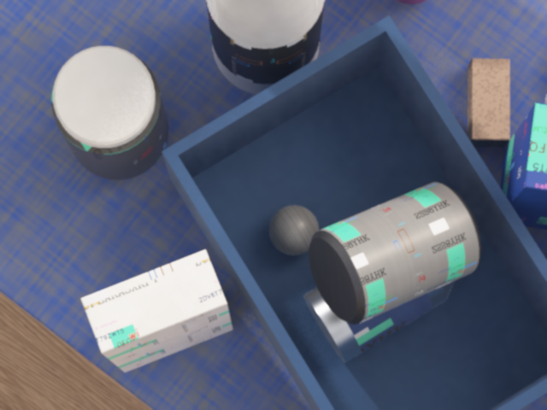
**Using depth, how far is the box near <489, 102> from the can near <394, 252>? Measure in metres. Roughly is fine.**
0.2m.

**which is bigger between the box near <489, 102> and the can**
The can.

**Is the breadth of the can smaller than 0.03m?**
No.

